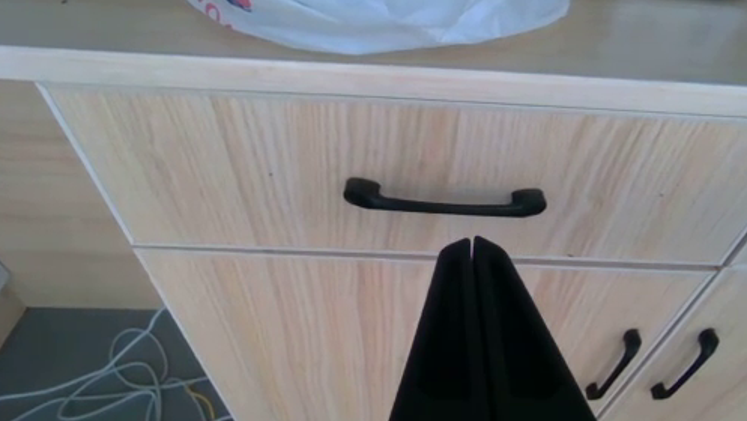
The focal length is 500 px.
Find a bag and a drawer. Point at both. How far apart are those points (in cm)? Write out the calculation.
Bag: pixel (378, 17), depth ≈ 23.2 cm
Drawer: pixel (227, 173), depth ≈ 26.9 cm
Difference in the image plane ≈ 10.8 cm
Depth difference = 26.9 - 23.2 = 3.7 cm
Straight-line distance = sqrt(difference in the image plane^2 + depth difference^2) = sqrt(10.8^2 + 3.7^2) = 11.4 cm
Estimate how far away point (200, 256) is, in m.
0.32
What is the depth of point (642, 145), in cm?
26.0
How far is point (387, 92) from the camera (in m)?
0.24
